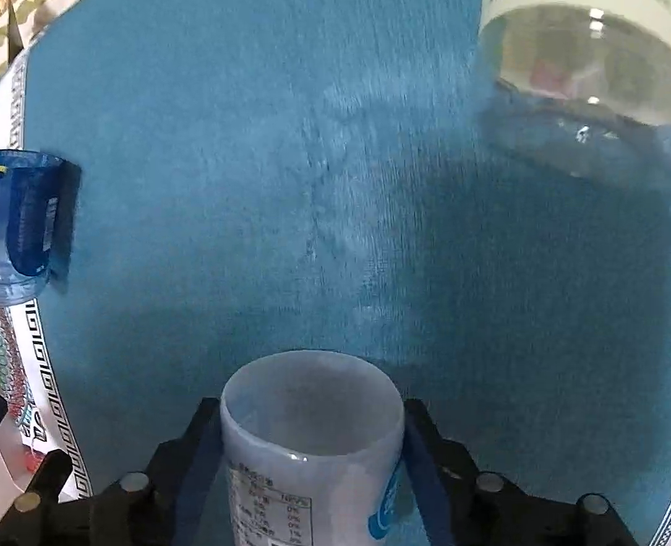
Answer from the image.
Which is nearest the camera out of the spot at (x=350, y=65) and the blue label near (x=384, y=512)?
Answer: the blue label near (x=384, y=512)
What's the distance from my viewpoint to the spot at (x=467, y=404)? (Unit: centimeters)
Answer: approx. 12.7 cm
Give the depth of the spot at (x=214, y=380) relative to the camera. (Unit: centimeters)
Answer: approx. 16.4 cm
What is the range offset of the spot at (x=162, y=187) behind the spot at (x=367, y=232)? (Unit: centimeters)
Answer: approx. 2.7 cm
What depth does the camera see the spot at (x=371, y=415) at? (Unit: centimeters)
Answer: approx. 10.4 cm
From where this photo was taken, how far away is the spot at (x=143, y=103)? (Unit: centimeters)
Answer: approx. 15.6 cm
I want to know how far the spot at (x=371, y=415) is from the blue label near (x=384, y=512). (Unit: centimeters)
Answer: approx. 3.2 cm
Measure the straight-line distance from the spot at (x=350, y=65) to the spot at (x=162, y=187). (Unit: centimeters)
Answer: approx. 9.8 cm
